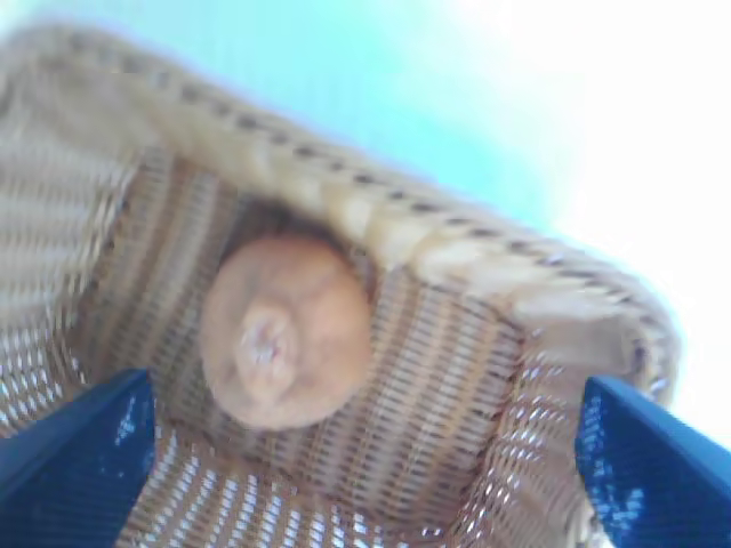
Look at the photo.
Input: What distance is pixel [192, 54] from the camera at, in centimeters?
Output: 29.0 cm
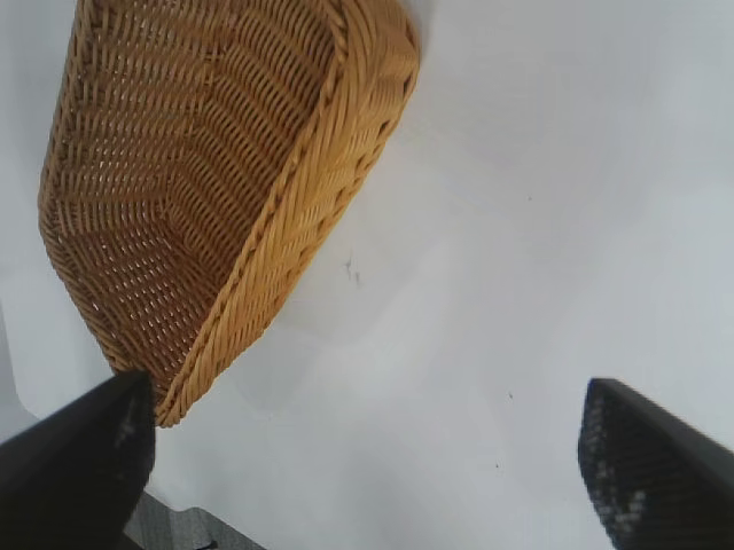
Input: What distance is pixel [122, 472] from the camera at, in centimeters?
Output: 10.6 cm
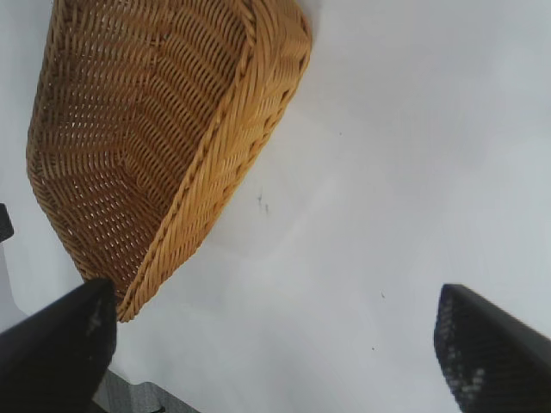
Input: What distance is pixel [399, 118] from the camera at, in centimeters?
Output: 26.2 cm
